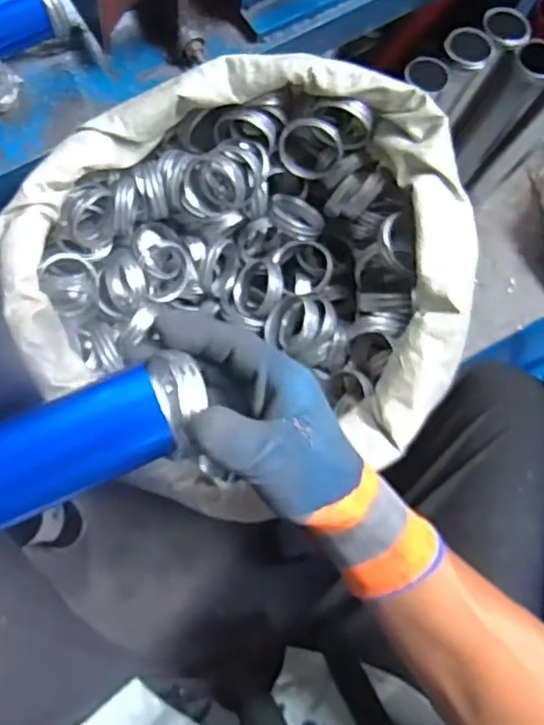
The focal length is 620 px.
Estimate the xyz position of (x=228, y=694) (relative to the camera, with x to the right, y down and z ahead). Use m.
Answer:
(-0.037, 0.236, 0.505)

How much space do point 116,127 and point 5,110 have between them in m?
0.10

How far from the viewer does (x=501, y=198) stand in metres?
1.07

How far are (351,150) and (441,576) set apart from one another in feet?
1.16

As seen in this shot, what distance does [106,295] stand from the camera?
23.00 inches

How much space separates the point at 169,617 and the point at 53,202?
0.61 metres

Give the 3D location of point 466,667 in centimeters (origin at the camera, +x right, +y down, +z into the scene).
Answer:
(9.9, 15.7, 38.6)

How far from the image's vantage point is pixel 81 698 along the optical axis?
1.645 feet

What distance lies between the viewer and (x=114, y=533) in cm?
95.5

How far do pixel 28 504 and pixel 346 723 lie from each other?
31.6 centimetres

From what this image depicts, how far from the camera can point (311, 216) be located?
0.61 metres

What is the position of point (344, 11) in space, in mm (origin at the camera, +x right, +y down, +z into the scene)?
(71, -342, 568)

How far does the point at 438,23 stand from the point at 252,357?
2.541ft

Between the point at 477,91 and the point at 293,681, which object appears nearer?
the point at 293,681

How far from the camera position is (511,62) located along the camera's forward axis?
0.76 m

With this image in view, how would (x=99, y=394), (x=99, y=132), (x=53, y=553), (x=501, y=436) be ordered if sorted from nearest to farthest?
(x=99, y=394) < (x=99, y=132) < (x=501, y=436) < (x=53, y=553)

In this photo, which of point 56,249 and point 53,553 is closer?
point 56,249

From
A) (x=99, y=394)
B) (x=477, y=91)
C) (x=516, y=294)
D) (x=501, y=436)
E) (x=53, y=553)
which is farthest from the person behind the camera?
(x=516, y=294)

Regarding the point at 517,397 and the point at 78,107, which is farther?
the point at 517,397

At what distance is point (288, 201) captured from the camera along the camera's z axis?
0.61 metres

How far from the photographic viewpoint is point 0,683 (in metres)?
0.47

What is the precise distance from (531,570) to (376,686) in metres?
0.14

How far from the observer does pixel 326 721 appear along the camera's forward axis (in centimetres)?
50.9
